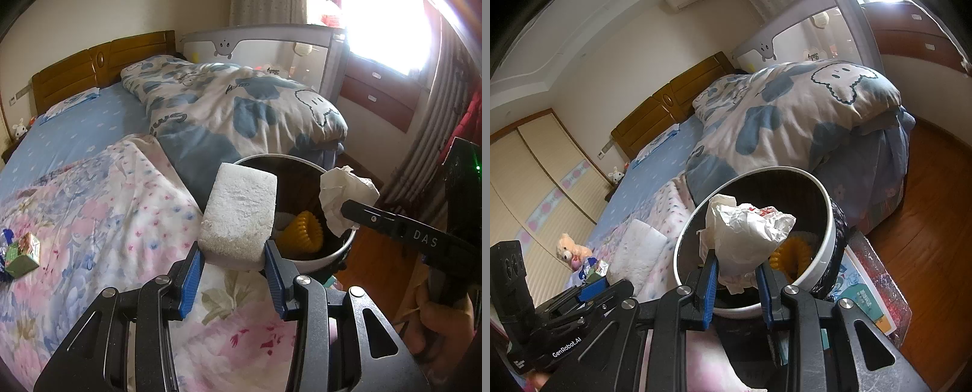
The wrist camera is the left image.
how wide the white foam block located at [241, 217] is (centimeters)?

4.6 centimeters

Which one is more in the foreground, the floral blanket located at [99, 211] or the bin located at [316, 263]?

the bin

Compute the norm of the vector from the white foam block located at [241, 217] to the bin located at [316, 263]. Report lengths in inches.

4.5 inches

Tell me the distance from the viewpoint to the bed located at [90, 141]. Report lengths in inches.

22.1 inches

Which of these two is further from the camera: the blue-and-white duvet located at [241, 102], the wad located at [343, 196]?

the blue-and-white duvet

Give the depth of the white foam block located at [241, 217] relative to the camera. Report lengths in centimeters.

12.2 centimeters

